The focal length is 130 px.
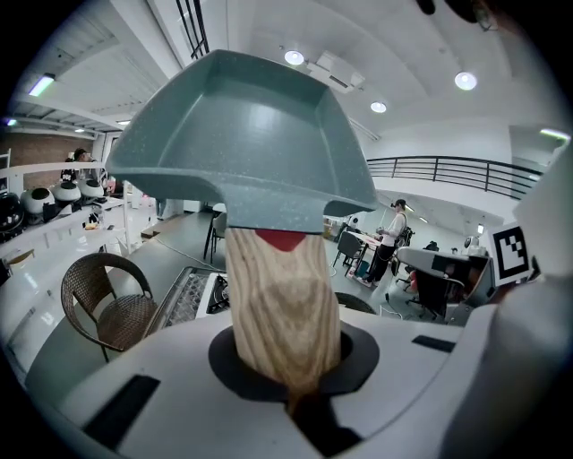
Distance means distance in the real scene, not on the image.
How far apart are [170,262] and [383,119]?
7.54 m

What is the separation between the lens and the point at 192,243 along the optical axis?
6.974 ft

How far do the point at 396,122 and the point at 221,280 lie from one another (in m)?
6.76

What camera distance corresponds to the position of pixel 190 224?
9.648 ft

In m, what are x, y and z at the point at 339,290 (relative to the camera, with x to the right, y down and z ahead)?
(0.834, 0.965, 1.985)

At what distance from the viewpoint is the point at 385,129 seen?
13.381 feet

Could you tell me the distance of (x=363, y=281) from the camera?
7.760 feet

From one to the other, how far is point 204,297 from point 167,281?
129.6 centimetres

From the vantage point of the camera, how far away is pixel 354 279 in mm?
2443

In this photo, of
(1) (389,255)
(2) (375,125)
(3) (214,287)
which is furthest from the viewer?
(2) (375,125)

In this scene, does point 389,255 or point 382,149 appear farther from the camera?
point 382,149

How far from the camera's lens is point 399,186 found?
11.657ft

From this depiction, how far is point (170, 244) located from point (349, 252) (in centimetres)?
313.4

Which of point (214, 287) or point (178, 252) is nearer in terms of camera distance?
point (214, 287)

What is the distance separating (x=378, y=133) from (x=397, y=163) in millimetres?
1895

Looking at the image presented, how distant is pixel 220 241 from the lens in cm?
249.2

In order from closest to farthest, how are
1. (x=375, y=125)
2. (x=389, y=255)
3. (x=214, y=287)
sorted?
1. (x=214, y=287)
2. (x=389, y=255)
3. (x=375, y=125)

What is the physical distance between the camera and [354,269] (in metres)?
2.50

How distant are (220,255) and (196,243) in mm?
623

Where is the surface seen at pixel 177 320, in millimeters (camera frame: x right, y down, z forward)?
(-432, 354, 387)

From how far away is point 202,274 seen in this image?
2.206ft

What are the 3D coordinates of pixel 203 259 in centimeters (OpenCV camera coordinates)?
(-124.1, 42.9, 180.1)
